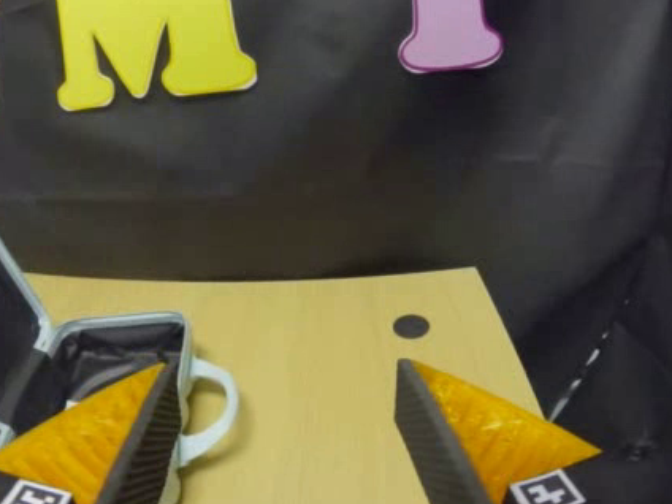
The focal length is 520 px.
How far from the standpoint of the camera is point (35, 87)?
2.522 ft

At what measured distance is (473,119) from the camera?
2.542ft

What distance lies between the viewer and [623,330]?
104.2cm

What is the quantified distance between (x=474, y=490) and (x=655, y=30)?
0.93m

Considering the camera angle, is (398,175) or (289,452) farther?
(398,175)

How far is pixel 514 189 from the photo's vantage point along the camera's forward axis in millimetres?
839

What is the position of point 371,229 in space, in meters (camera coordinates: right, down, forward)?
(0.061, -0.044, 0.871)

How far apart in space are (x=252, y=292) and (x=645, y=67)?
0.82 metres

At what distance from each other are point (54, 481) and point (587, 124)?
0.89 meters

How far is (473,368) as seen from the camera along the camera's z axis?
2.272 feet

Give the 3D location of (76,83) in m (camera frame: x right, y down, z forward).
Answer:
(-0.429, -0.316, 0.747)

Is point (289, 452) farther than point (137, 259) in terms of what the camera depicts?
No

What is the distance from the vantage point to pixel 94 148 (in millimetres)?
808

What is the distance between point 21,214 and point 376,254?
2.241 feet

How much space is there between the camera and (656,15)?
0.68 m

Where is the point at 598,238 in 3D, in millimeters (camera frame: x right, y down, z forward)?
(497, -19, 894)

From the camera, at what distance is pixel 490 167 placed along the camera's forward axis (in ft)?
2.68

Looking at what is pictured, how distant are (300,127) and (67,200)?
459mm

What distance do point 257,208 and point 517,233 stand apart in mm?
454

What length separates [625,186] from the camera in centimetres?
84.7
